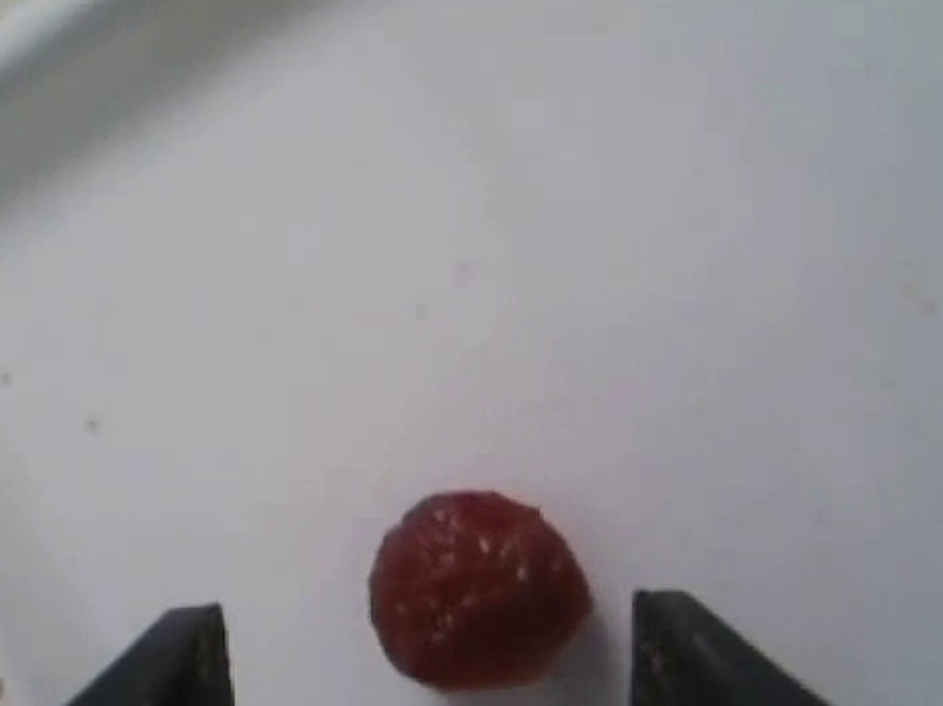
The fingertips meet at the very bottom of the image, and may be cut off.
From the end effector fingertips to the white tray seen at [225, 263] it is 2.7 inches.
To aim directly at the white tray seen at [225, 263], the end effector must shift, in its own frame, up.
